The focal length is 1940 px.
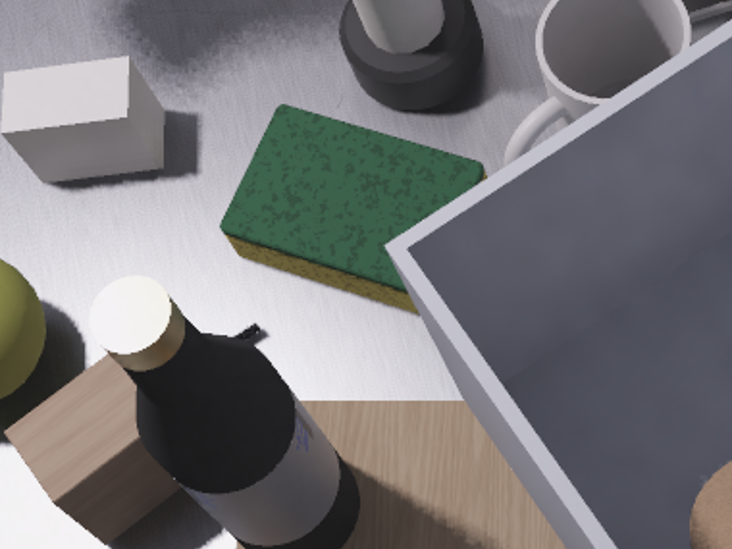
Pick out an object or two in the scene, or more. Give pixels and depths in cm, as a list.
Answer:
- sponge [339, 201]: 92.5 cm
- block [83, 120]: 95.0 cm

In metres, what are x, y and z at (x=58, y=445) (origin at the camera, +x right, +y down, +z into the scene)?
(-0.135, 0.076, 0.866)

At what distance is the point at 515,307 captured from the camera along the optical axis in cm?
84.3

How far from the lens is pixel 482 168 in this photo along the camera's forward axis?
3.005ft

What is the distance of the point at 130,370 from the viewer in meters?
0.711

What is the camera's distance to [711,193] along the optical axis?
86.0 centimetres

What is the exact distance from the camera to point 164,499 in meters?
0.916

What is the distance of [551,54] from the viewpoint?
886 millimetres

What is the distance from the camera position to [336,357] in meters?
0.928

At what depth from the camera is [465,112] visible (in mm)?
967
